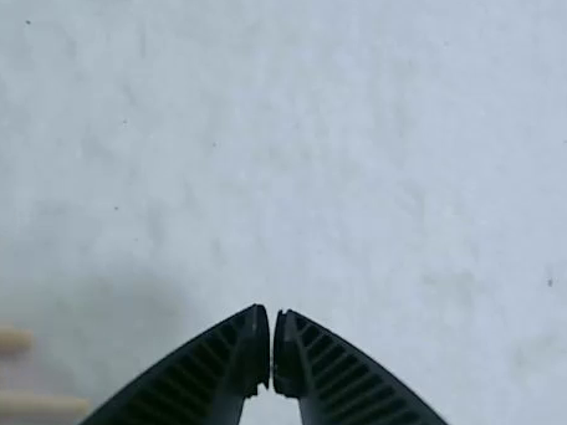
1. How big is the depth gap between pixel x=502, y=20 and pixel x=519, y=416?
roughly 0.039 meters
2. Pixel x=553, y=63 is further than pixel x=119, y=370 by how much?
roughly 0.074 meters
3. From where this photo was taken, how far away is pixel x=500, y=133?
roughly 0.202 meters
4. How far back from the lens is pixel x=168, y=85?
roughly 0.168 meters
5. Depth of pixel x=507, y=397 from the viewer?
roughly 0.177 meters
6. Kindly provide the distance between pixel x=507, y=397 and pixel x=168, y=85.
roughly 0.144 meters
